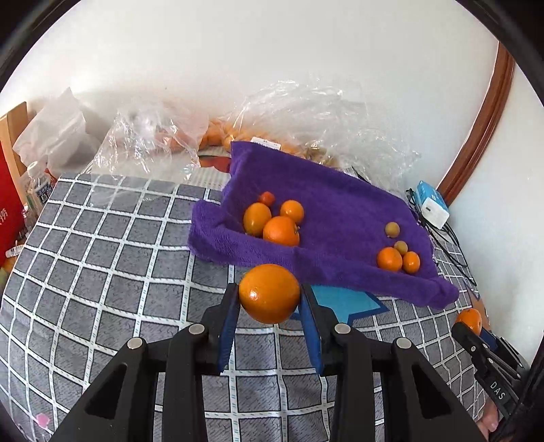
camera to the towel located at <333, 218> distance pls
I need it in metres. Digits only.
0.308
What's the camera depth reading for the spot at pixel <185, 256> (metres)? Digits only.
0.197
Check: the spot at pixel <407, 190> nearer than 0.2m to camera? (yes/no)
no
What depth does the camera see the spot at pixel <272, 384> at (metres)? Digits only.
0.141
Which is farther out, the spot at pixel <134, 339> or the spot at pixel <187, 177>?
spot at pixel <187, 177>
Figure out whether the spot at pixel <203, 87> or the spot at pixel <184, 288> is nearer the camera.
spot at pixel <184, 288>
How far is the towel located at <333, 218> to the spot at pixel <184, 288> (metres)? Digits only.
0.232
